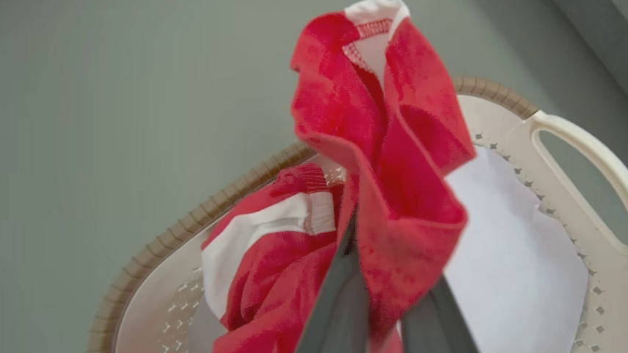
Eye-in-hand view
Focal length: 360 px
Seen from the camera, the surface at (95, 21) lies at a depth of 16.6 in.
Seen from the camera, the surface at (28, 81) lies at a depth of 16.0 in.
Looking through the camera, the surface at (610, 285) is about 7.7 in away.
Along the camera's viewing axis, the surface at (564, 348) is 8.5 in out.
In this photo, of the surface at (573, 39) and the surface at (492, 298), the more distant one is the surface at (573, 39).
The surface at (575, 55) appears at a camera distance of 14.7 in.
